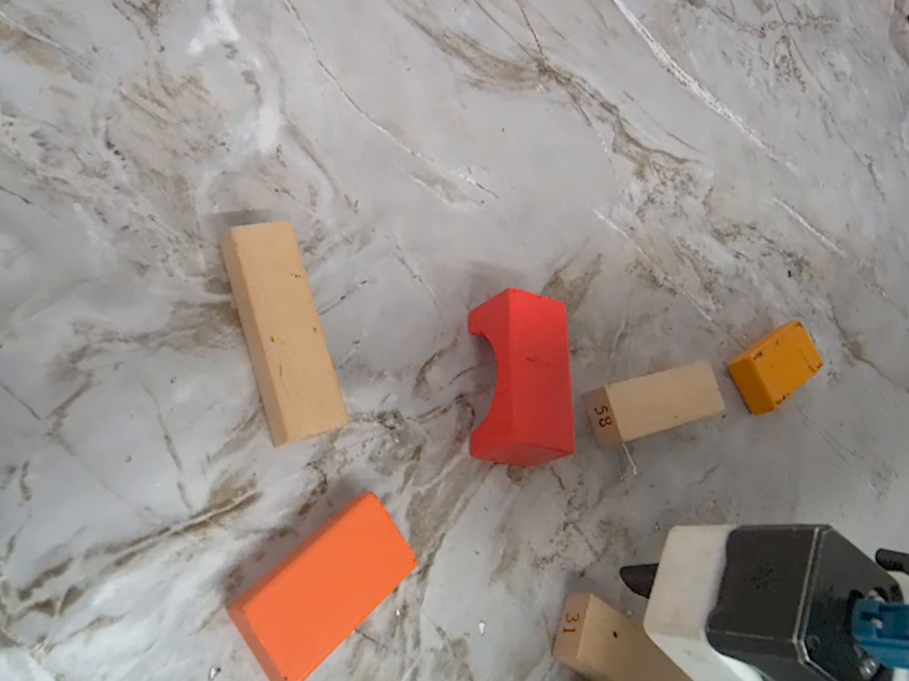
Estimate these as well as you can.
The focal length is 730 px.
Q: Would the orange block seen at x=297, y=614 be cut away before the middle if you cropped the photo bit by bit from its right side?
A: no
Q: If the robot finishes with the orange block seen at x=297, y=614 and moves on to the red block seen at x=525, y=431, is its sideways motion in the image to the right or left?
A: right
